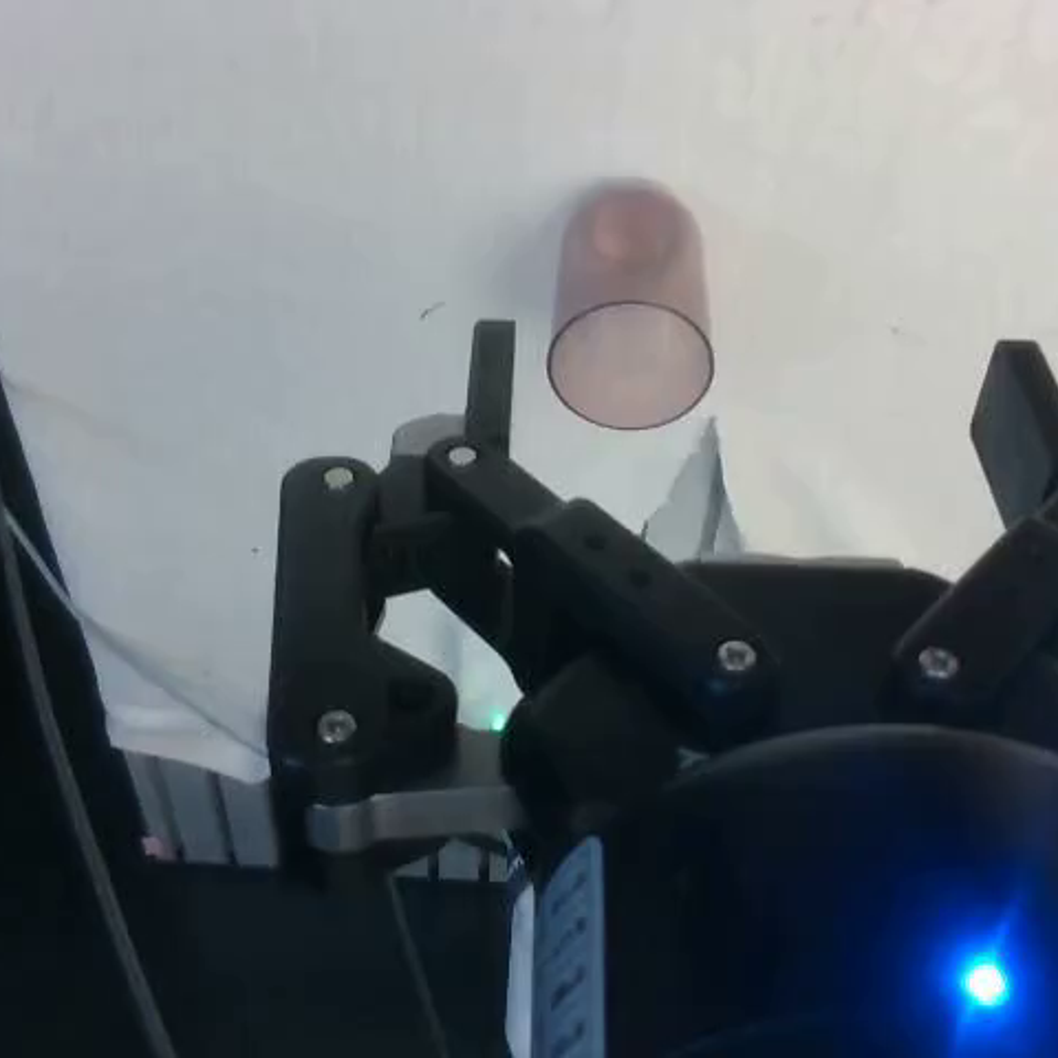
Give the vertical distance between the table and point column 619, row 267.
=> It's 6.9 cm up.
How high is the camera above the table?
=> It's 52.1 cm up.
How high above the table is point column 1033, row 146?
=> It's 0.0 cm up.
